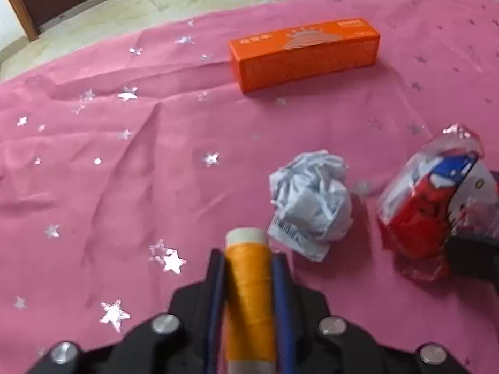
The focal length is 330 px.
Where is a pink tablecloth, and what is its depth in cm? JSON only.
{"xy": [56, 196], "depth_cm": 16.1}
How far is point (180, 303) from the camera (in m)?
0.09
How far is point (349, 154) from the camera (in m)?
0.16
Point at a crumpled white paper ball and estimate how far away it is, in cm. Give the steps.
Position in the image: (310, 204)
Endpoints: (274, 206), (352, 206)
Size in the image = 352 - 274 = 78 px
Real size ≈ 2.9 cm
Depth = focal length * real size / size in the image = 330 * 2.9 / 78 = 12.3 cm
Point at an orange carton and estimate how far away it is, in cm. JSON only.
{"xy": [305, 54], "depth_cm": 17.6}
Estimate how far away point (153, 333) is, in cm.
7.3
